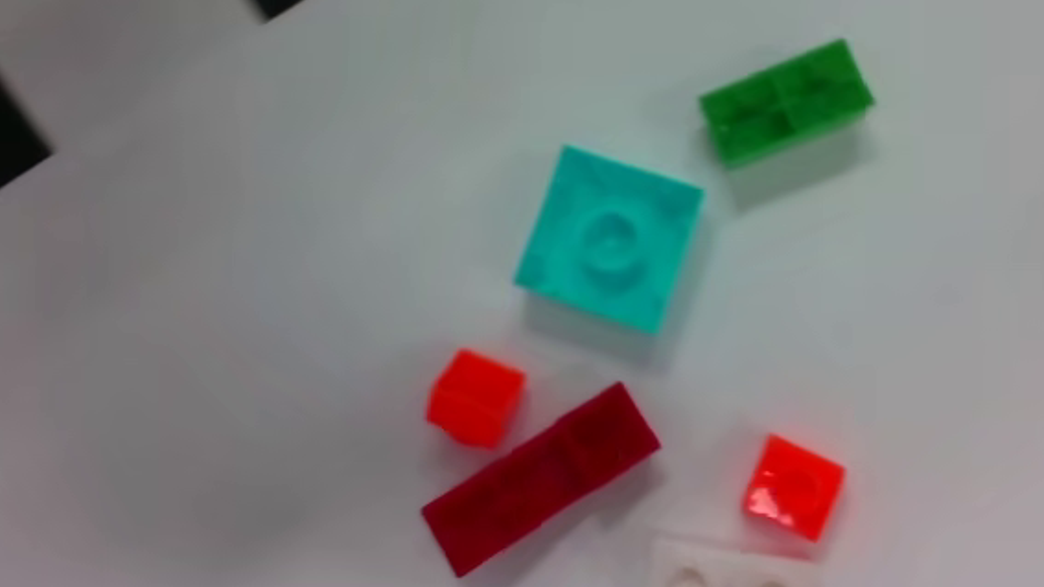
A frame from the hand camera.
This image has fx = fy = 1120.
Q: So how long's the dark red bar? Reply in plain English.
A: It comes to about 0.05 meters.
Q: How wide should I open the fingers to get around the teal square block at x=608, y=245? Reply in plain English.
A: Roughly 0.03 meters.
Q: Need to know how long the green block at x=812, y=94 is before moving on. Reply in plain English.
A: Approximately 0.03 meters.
